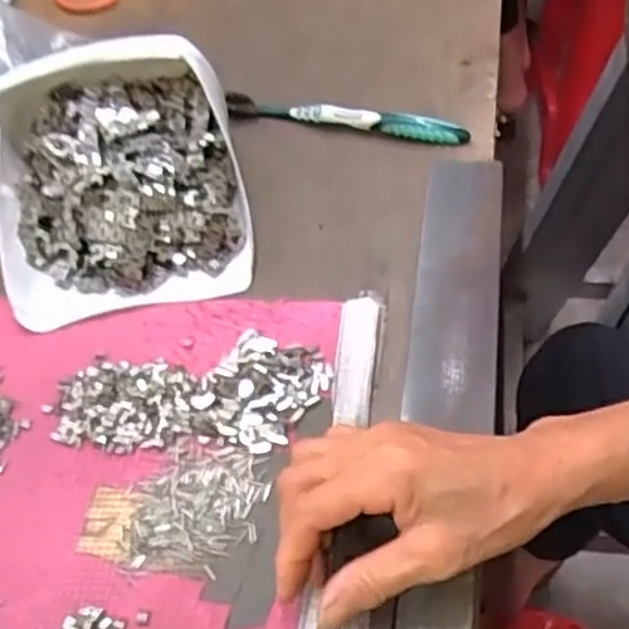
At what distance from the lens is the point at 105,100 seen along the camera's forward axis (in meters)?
0.52

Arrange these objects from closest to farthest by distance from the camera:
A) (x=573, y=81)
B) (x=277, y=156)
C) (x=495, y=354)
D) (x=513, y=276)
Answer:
(x=495, y=354)
(x=277, y=156)
(x=513, y=276)
(x=573, y=81)

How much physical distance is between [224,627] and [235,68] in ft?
1.49

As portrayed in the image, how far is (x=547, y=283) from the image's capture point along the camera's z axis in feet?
3.63

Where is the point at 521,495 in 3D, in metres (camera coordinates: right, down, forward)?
(0.088, 0.077, 0.323)

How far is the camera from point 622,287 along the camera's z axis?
25.79 inches

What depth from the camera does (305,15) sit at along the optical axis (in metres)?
0.67

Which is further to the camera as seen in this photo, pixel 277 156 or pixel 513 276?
pixel 513 276

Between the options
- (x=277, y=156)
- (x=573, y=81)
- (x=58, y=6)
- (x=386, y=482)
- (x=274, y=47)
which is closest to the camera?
(x=386, y=482)

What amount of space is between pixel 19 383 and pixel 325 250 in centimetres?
19.8

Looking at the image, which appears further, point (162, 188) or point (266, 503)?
point (162, 188)

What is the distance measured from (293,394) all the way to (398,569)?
12.4cm

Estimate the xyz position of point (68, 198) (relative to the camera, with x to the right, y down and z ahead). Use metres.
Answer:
(-0.150, -0.071, 0.489)

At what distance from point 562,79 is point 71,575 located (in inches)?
52.85

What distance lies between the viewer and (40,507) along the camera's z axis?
41.1cm

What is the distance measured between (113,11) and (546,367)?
48.5 centimetres

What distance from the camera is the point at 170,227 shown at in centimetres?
49.5

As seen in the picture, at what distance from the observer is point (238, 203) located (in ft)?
1.67

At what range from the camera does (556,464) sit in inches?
12.95

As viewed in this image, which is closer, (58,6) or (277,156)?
(277,156)

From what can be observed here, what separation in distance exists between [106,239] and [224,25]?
0.26 meters

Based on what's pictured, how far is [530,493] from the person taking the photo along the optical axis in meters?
0.32

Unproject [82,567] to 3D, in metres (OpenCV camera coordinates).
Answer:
(-0.113, 0.125, 0.388)
